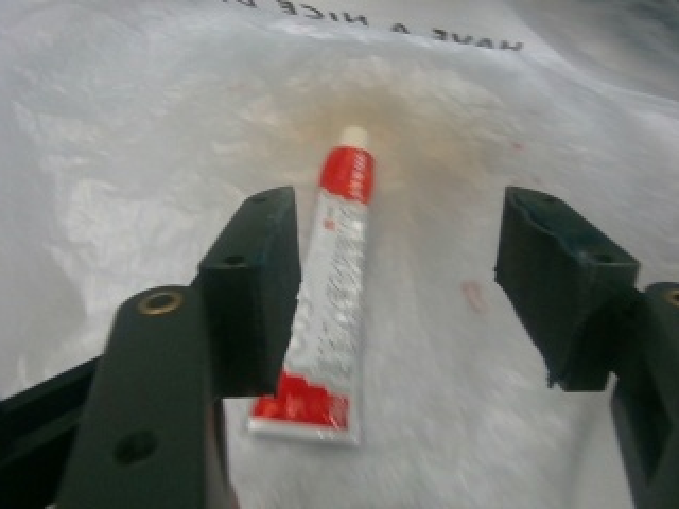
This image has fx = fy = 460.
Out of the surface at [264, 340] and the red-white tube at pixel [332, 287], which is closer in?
The surface at [264, 340]

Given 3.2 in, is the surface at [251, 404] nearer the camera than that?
No

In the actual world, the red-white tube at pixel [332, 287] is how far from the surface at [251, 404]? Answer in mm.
46 mm

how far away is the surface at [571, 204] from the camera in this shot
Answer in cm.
21.3 cm

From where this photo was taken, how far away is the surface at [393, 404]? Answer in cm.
15.1 cm

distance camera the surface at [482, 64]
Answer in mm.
273 mm

